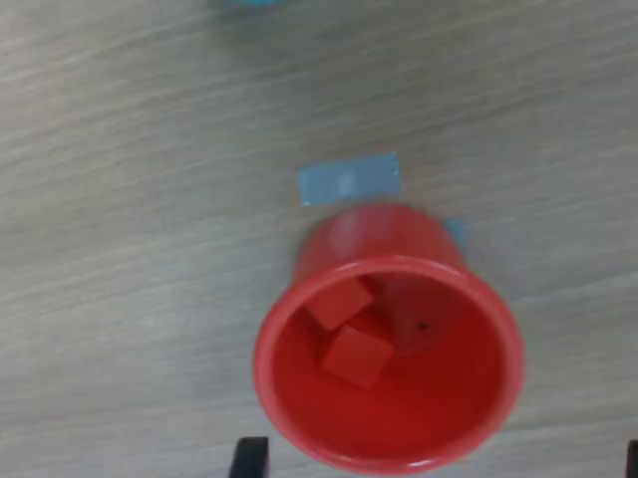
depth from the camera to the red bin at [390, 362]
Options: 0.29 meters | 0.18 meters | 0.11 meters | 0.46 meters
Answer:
0.29 meters
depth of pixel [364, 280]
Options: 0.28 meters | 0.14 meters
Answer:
0.28 meters
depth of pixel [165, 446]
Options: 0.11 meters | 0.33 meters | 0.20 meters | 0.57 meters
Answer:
0.33 meters
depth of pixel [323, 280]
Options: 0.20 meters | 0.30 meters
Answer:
0.20 meters
